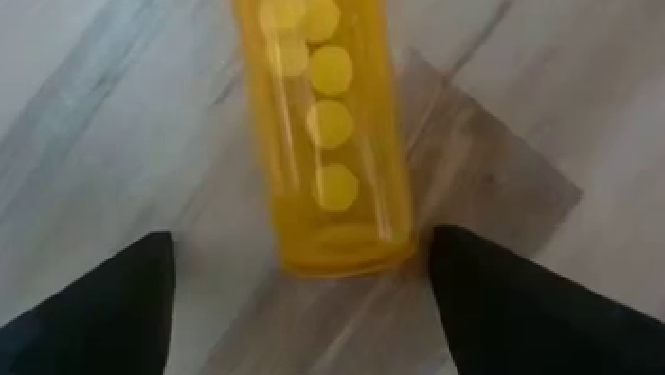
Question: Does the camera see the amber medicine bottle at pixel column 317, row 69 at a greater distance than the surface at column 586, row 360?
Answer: yes

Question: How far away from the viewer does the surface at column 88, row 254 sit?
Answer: 10.7 cm

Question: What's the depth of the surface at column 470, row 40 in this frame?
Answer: 11.2 cm

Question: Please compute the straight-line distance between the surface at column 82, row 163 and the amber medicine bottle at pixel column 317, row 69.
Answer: 4.6 cm

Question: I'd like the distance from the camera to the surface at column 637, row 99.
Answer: 11.7 cm

